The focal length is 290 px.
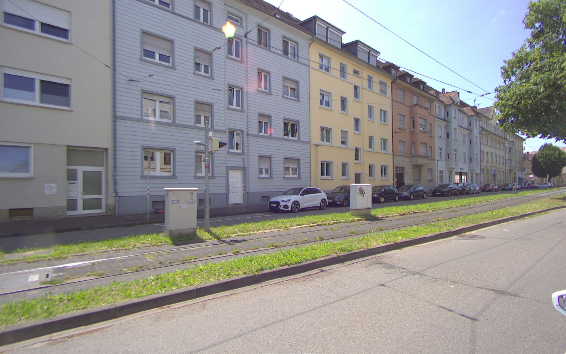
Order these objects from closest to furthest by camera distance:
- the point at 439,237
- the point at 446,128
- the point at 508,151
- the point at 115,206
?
1. the point at 439,237
2. the point at 115,206
3. the point at 446,128
4. the point at 508,151

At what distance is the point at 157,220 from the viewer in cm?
1353

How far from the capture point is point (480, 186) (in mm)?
49059

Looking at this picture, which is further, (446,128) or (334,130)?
(446,128)

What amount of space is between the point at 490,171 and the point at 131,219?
77286 mm

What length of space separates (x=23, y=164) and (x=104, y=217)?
3.95 metres

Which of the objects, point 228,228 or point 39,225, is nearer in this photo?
point 228,228

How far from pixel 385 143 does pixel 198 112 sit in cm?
2308

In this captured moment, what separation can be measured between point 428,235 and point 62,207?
15023 mm

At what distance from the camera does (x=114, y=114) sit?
14.6 metres

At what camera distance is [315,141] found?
25.0 meters

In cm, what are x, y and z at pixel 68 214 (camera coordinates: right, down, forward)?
(-1030, 160, 1377)

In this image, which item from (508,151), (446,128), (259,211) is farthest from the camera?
(508,151)

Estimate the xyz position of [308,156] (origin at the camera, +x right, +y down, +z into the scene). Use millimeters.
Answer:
(1933, -1804, 24413)

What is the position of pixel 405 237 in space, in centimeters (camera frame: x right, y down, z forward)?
(315, 147, 763)

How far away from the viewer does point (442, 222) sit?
10.1 meters

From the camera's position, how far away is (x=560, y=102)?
20.9 m

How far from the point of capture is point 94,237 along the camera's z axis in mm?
9114

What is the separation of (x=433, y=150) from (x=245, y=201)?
3474 cm

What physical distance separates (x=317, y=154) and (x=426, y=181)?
2367 centimetres

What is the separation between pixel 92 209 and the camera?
47.5ft

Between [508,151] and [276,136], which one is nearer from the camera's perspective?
[276,136]

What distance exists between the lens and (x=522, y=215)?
12614 millimetres
